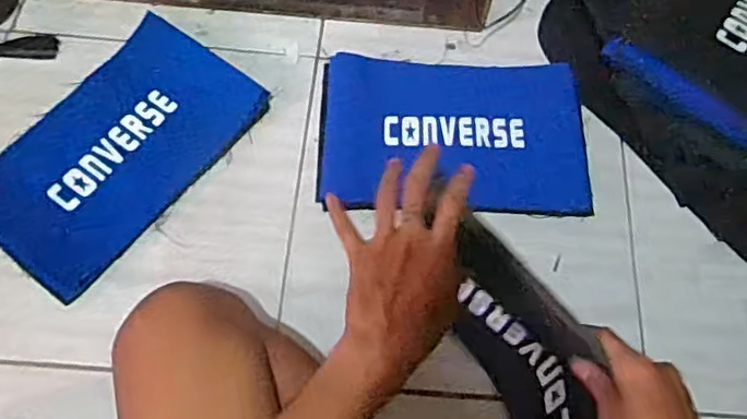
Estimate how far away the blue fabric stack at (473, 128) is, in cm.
81.3
